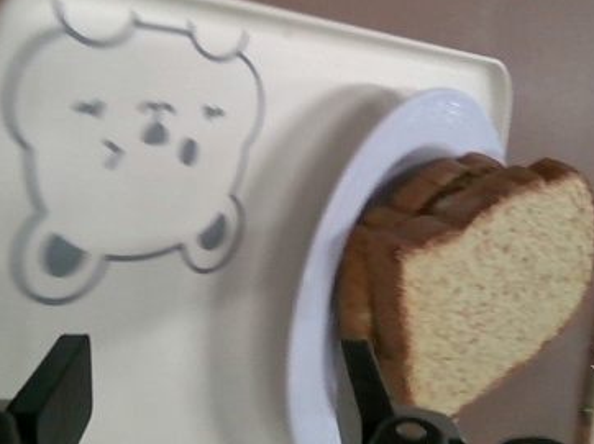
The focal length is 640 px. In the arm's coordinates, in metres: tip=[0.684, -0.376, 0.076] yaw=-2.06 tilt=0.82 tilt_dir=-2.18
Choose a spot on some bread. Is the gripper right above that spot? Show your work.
Bread: pixel (496, 282)
Going straight down, the gripper lands at: (60, 307)
Error right in the picture ≈ 0.190 m
Error up in the picture ≈ -0.030 m, ignoring height (the point only appears above the landing spot because of the viewpoint)
Picture right, in the arm's axes = (cos(yaw), sin(yaw)) = (cos(-2.06), sin(-2.06)) = (-0.470, -0.883)
Picture up, in the arm's axes = (-sin(yaw), cos(yaw)) = (0.883, -0.470)
Move = error right · picture right + error up · picture up = 0.190 · (-0.470, -0.883) + (-0.030) · (0.883, -0.470) = (-0.116, -0.154) m
New position = tip + move = (0.684, -0.376) + (-0.116, -0.154) = (0.568, -0.530) m
Length of the move = √((-0.116)² + (-0.154)²) = 0.193 m
Lined up (within 0.02 m)? 0.193 ≥ 0.02, so no
